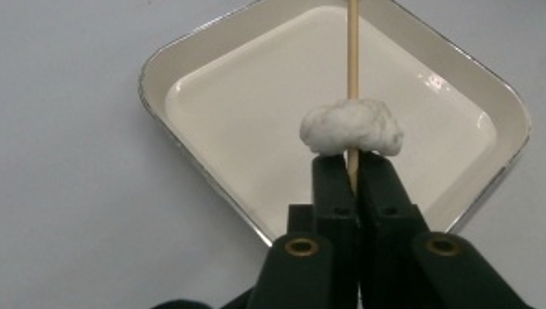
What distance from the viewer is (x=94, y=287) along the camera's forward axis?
153mm

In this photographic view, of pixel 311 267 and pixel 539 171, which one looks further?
pixel 539 171

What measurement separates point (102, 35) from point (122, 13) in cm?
2.0

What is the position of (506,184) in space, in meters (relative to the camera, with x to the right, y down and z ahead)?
(0.116, 0.015, 0.189)

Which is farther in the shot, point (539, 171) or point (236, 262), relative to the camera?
point (539, 171)

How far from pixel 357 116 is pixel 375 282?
0.034 meters

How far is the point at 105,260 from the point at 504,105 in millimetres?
202

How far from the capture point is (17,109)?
193 millimetres

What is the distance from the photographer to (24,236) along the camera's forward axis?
0.162m

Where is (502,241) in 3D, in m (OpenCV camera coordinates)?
(0.105, 0.040, 0.173)

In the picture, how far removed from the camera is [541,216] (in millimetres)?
180

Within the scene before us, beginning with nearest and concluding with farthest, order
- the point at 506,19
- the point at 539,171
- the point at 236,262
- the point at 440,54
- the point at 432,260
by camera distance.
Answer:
the point at 432,260
the point at 236,262
the point at 539,171
the point at 440,54
the point at 506,19

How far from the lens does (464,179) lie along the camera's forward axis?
0.186 metres

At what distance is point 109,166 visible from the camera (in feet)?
0.593

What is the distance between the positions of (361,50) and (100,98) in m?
0.141

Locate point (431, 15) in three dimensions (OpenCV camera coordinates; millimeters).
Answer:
(104, -91, 255)

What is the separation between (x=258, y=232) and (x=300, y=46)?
12.0cm

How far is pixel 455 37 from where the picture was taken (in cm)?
24.6

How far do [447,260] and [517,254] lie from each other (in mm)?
140

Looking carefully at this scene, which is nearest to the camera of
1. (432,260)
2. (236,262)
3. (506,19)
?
(432,260)

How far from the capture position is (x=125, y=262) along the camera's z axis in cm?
15.9

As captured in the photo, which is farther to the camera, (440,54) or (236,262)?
(440,54)

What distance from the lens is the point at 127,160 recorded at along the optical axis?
0.183m
